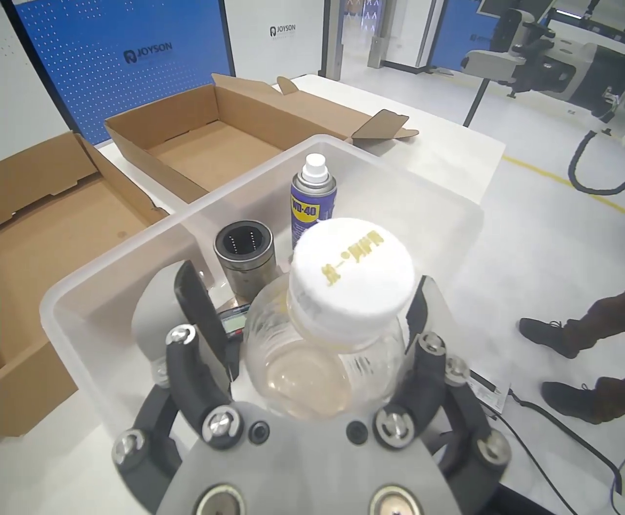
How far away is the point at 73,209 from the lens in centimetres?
31.1

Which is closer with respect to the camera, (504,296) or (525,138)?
(504,296)

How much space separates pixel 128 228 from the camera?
0.296 m

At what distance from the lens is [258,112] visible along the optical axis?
0.413 m

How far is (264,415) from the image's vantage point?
0.062 m

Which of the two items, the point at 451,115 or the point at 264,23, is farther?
the point at 451,115

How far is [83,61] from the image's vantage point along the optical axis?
141.5 centimetres

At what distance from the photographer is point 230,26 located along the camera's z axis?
77.79 inches

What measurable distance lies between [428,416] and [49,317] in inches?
7.83

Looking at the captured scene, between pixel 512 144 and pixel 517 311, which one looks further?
pixel 512 144

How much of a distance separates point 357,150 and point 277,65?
3174 mm

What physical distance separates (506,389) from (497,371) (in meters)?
0.113

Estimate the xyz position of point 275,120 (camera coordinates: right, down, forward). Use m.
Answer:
(-0.055, -0.256, 0.402)

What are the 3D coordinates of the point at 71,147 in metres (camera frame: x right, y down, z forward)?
(-0.342, -0.175, 0.314)

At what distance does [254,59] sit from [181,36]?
79.2cm

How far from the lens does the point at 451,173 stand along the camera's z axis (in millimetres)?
424

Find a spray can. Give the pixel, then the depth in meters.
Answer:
(313,205), 0.215 meters

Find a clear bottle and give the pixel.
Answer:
(337, 317)

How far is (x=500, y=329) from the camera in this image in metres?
1.045

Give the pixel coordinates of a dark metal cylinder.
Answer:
(244, 255)
